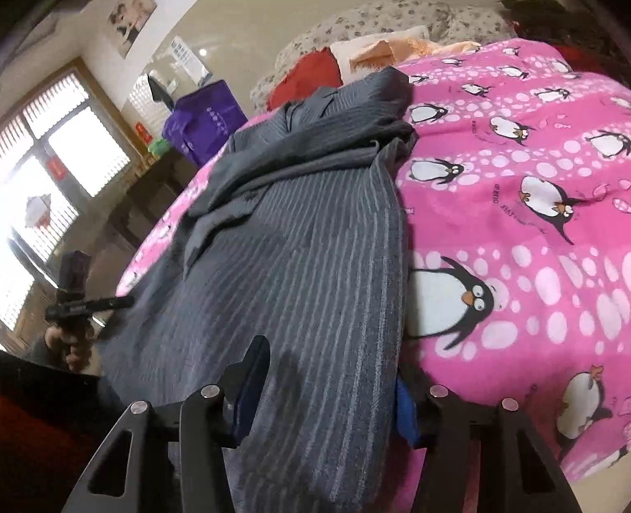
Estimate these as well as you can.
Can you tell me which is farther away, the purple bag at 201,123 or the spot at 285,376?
purple bag at 201,123
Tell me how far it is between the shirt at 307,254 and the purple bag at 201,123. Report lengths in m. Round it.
0.91
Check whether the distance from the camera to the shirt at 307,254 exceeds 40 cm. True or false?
false
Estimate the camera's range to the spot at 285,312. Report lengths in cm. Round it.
15
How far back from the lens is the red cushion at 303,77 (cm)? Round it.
87
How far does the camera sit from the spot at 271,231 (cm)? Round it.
23
